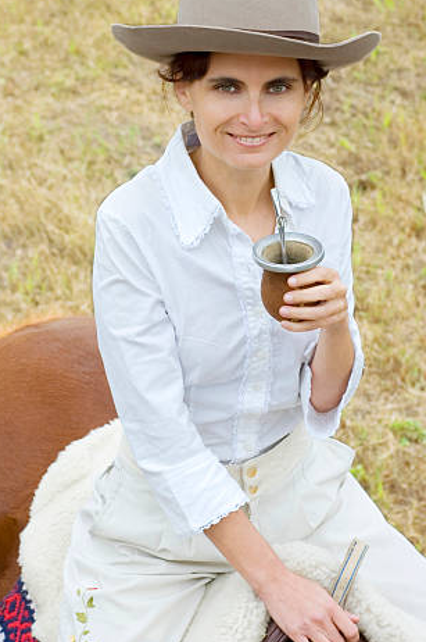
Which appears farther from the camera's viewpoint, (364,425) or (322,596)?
(364,425)

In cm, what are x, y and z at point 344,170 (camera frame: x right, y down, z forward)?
(73, -83, 538)

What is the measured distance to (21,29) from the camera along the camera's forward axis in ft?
21.5

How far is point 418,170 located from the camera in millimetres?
5267

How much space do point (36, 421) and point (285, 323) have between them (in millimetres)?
1112

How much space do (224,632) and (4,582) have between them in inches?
31.5

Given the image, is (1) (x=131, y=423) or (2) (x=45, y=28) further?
(2) (x=45, y=28)

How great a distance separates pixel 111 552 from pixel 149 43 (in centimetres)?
100

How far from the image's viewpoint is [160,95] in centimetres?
622

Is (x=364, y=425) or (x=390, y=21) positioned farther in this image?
(x=390, y=21)

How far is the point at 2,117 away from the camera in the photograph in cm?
579

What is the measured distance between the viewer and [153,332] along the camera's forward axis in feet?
5.65

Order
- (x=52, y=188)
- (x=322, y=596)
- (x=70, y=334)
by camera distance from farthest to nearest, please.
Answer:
(x=52, y=188)
(x=70, y=334)
(x=322, y=596)

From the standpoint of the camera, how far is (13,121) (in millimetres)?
5717

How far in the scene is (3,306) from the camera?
449 cm

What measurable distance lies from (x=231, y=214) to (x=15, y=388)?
96 cm

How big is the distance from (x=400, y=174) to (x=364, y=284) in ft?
3.07

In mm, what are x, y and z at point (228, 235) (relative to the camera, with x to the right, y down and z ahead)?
(28, -155, 1767)

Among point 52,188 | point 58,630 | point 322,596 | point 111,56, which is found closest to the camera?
point 322,596

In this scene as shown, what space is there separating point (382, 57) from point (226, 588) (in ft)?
17.0

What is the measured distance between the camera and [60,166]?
533 cm

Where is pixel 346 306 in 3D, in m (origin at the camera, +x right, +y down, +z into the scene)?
(0.22, -0.02, 1.60)

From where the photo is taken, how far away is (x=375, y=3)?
699 cm
